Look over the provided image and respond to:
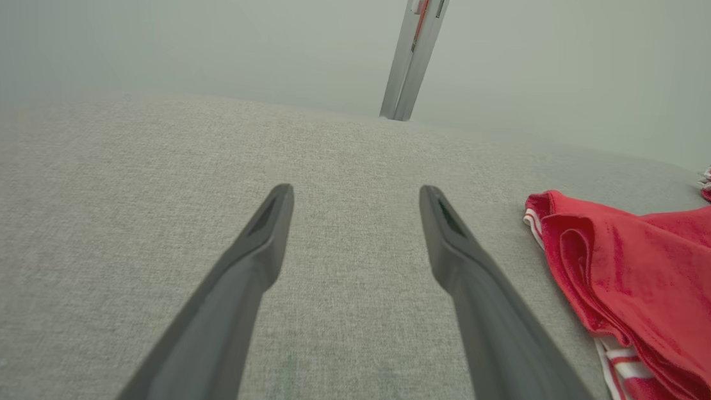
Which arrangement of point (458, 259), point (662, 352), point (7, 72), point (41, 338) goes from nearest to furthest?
point (458, 259) < point (41, 338) < point (662, 352) < point (7, 72)

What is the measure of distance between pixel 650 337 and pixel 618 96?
801 mm

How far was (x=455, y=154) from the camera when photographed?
357mm

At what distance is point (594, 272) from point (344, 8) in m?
0.581

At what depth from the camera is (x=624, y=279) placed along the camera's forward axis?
0.209m

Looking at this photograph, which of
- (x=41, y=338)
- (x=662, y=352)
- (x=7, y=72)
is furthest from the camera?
(x=7, y=72)

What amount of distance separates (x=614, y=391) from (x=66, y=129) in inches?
17.93

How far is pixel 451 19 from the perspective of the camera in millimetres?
600

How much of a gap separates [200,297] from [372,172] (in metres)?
0.238

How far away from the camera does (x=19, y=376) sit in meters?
0.130

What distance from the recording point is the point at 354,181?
27.6cm

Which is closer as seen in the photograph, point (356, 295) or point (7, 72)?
point (356, 295)

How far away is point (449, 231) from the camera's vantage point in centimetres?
8.5

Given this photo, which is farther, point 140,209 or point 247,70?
point 247,70

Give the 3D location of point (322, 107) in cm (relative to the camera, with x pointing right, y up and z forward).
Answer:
(-7.4, 21.3, 69.7)

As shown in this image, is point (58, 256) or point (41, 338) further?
point (58, 256)

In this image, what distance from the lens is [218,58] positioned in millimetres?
611

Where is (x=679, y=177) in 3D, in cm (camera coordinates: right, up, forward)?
(50.0, 3.3, 46.7)

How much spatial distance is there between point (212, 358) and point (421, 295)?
0.161 m

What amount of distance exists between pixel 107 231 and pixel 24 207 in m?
0.065

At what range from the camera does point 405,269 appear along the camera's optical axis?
0.699ft

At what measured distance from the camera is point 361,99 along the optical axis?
694mm

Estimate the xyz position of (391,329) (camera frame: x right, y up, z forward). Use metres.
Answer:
(0.021, -0.073, 0.181)
